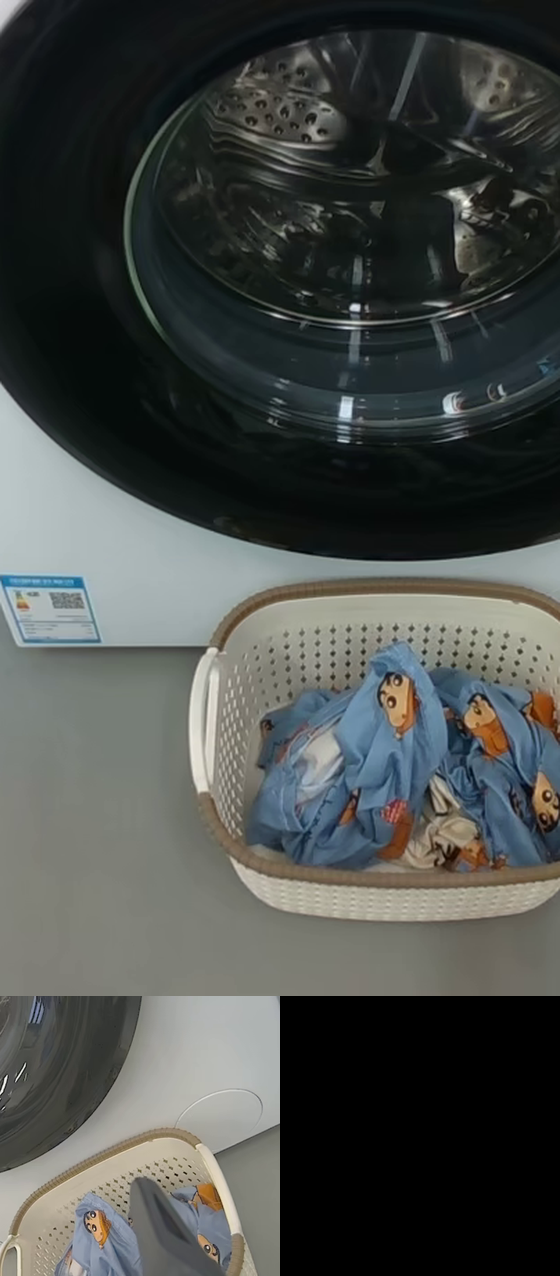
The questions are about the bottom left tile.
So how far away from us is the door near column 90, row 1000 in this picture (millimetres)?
Depth: 316 millimetres.

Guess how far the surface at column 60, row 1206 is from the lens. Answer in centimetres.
Looks like 53.8 centimetres.

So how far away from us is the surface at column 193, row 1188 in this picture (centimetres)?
49.6 centimetres or so.

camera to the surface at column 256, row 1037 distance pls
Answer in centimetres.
43.9 centimetres from the camera.

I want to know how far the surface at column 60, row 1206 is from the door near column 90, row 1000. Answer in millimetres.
Best guess: 313 millimetres.

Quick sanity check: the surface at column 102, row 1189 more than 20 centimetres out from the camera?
Yes.

